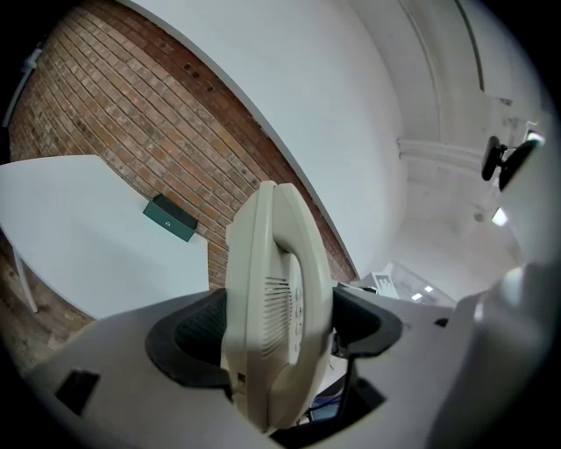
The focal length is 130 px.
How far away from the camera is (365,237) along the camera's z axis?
1450 millimetres

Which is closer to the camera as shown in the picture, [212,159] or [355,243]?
[212,159]

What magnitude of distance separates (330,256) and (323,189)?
929 millimetres

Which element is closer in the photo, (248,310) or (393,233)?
(248,310)

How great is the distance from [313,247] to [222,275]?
3.308 ft

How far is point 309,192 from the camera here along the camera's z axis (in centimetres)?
91.0

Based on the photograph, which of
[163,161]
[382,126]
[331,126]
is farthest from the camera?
[382,126]

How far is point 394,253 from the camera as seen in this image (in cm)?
227.1

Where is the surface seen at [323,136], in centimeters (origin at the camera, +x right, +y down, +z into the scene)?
(25.5, -53.2, 68.6)

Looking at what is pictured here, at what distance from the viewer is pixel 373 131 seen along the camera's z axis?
87.4 cm

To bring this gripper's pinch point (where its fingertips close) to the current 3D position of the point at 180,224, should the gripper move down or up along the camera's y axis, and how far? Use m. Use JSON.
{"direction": "up", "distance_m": 0.054}

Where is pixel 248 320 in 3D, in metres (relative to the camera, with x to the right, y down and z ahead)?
(-0.018, 0.054, 0.064)

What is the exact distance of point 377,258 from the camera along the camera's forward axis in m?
2.097

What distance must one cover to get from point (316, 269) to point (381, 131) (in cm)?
157.8

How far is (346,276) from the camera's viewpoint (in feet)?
6.687

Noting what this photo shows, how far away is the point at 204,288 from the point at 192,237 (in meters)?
0.326

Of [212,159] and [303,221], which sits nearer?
[303,221]

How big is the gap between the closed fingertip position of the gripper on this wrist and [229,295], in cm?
5.4

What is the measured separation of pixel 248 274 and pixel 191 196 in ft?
2.426

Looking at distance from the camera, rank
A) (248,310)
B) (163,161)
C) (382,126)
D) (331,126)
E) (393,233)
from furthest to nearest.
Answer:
(393,233) → (382,126) → (331,126) → (163,161) → (248,310)

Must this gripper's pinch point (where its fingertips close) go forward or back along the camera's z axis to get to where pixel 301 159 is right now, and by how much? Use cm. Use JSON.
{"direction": "forward", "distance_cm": 57.8}

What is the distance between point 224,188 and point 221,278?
2.146ft

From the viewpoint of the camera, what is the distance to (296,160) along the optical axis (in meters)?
0.680

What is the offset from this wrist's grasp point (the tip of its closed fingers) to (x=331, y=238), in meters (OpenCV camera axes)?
(0.540, 0.094, 1.244)

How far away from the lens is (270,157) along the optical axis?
2.454 ft

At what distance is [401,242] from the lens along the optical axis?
7.203 ft

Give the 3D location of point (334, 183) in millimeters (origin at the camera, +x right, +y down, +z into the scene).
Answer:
(381, -293, 874)
